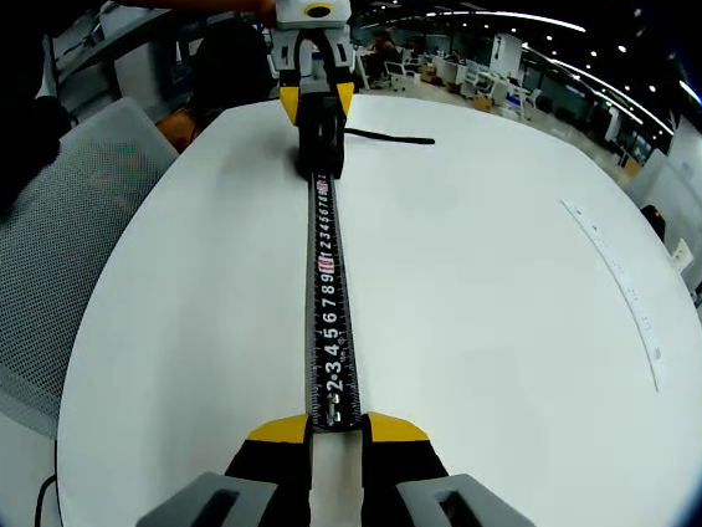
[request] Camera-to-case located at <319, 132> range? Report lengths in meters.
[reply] The camera is 0.230 metres from the case located at <319, 132>.
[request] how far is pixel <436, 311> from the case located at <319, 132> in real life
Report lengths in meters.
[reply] Close to 0.190 metres.
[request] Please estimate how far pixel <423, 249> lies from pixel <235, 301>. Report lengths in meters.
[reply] About 0.145 metres apart.
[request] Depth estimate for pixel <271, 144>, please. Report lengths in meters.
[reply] Approximately 0.330 metres.
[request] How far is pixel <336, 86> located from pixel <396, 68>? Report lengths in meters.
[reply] roughly 4.457 metres
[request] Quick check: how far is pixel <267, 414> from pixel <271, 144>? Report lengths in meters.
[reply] 0.332 metres
